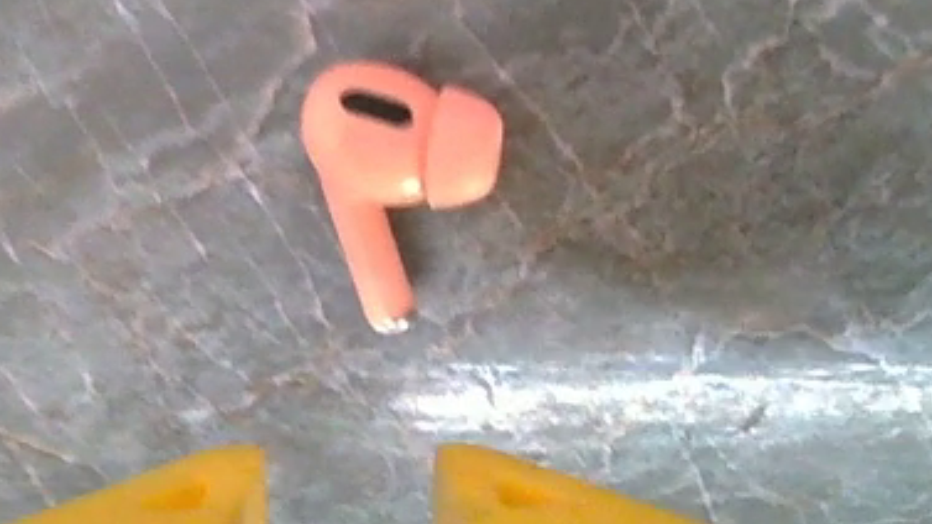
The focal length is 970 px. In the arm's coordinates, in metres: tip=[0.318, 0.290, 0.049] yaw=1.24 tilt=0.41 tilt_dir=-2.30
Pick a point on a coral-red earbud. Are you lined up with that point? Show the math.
Coral-red earbud: at (399, 159)
Where the gripper would land: (444, 338)
Gap right in the image ≈ -0.003 m
Gap up in the image ≈ 0.027 m
Image right, in the arm's axes = (cos(yaw), sin(yaw)) = (cos(1.24), sin(1.24)) = (0.325, 0.946)
Image up, in the arm's axes = (-sin(yaw), cos(yaw)) = (-0.946, 0.325)
Move = gap right * image right + gap up * image up = -0.003 * (0.325, 0.946) + 0.027 * (-0.946, 0.325) = (-0.027, 0.006) m
Goal = tip + move = (0.318, 0.290) + (-0.027, 0.006) = (0.291, 0.296) m
Distance to move = sqrt((-0.027)^2 + 0.006^2) = 0.028 m
Lined up (within 0.02 m)? 0.028 >= 0.02, so no
